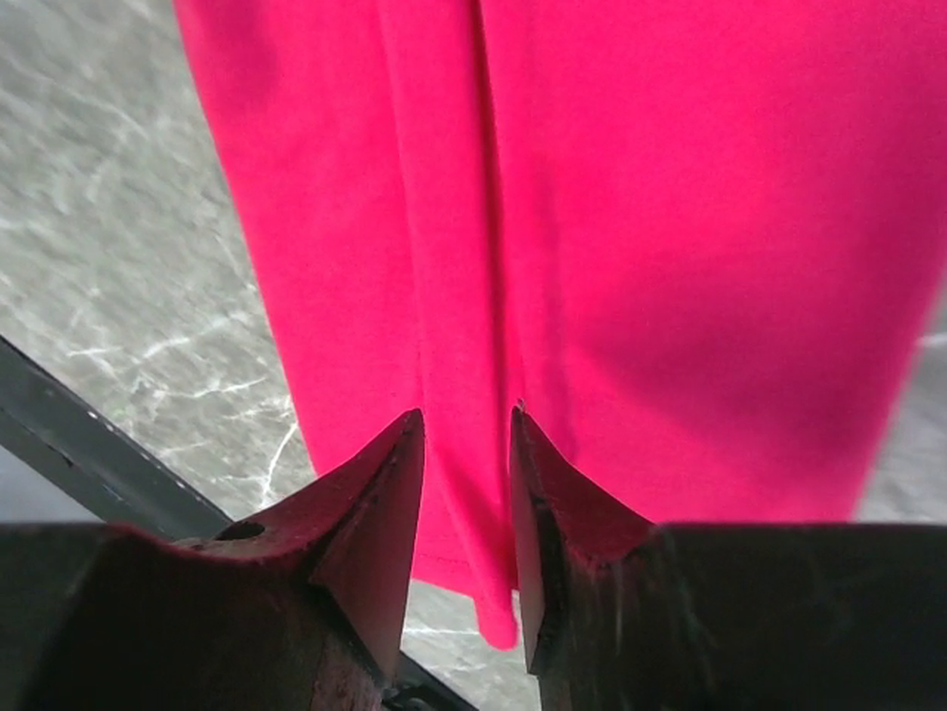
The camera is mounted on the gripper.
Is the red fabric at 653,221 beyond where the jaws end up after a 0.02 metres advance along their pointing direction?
yes
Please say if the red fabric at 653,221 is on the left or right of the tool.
right
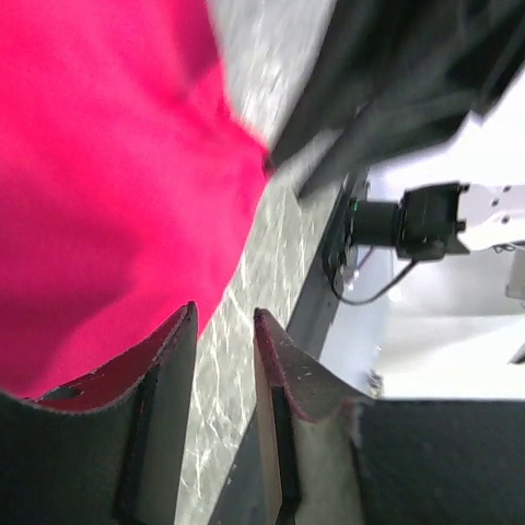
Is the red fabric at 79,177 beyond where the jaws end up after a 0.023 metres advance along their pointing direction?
yes
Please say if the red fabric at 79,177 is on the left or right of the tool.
left
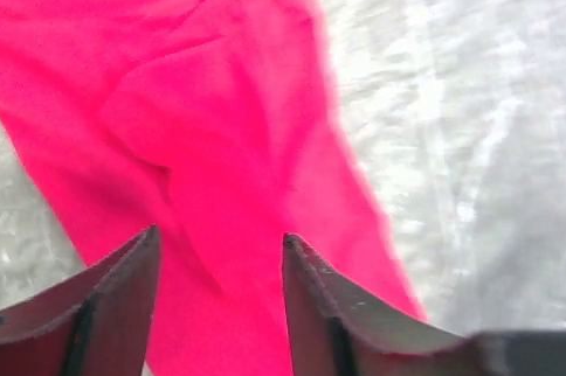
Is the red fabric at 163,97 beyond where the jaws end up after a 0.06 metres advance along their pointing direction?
yes
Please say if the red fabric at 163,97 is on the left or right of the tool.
left
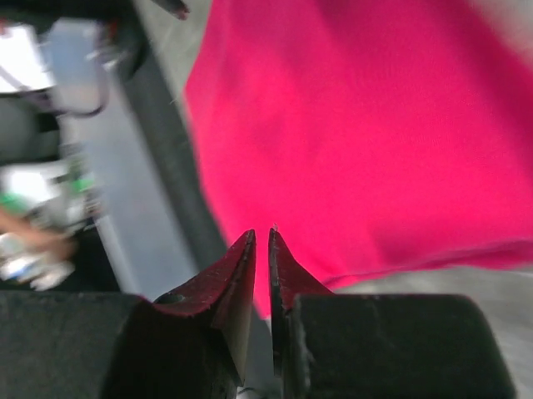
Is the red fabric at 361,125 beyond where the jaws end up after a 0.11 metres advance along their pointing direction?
no
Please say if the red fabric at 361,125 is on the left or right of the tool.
right
